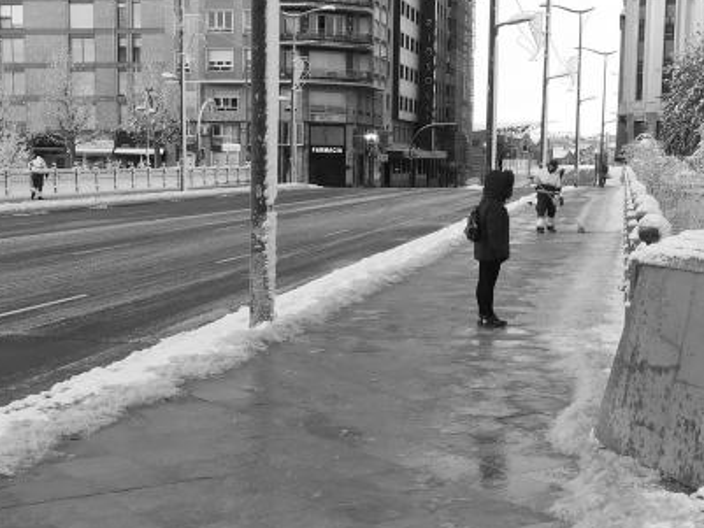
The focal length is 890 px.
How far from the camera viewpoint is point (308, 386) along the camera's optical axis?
6.43 metres

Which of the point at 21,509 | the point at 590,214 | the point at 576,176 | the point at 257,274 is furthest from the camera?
the point at 576,176

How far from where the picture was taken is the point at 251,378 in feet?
21.8

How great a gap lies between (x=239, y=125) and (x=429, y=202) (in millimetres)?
35918

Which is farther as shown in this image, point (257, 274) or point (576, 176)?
point (576, 176)

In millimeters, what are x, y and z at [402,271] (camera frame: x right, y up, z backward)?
(727, -93, -13004)

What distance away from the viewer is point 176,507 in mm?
4127

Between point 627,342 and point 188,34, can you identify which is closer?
point 627,342

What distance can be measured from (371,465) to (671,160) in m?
25.1

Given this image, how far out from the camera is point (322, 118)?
6971cm

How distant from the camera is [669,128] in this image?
55.2m

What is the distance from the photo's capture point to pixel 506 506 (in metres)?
4.24

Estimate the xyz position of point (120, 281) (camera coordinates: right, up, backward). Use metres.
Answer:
(-3.33, -0.25, -12.61)

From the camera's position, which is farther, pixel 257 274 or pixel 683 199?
pixel 683 199

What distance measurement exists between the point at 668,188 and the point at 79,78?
61329 mm

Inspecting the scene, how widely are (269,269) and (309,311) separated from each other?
1006mm

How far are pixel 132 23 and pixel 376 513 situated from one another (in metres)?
71.2

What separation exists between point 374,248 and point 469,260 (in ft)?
11.5

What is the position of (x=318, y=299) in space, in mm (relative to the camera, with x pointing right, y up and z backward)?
(-385, -389, -10038)

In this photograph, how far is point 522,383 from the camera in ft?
22.0

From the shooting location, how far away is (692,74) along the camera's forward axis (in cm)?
5173

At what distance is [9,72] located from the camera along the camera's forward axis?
70.4 meters

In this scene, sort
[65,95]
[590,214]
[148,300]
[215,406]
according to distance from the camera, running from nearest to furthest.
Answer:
[215,406]
[148,300]
[590,214]
[65,95]
